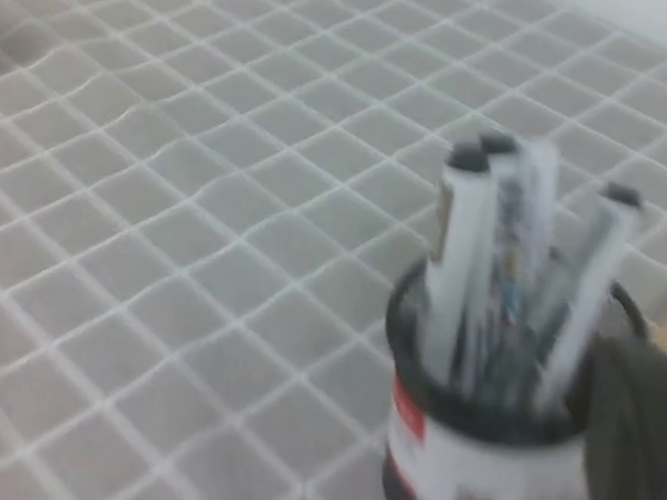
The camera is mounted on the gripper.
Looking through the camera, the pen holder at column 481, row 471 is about 335 mm away.
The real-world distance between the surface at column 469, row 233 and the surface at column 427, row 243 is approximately 186 mm.
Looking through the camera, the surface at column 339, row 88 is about 653 mm away.
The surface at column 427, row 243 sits 523 mm from the camera.
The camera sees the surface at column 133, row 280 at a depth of 501 mm.
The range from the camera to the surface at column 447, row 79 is 662 mm.
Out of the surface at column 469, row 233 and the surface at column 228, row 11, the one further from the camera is the surface at column 228, row 11.
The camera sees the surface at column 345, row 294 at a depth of 493 mm.
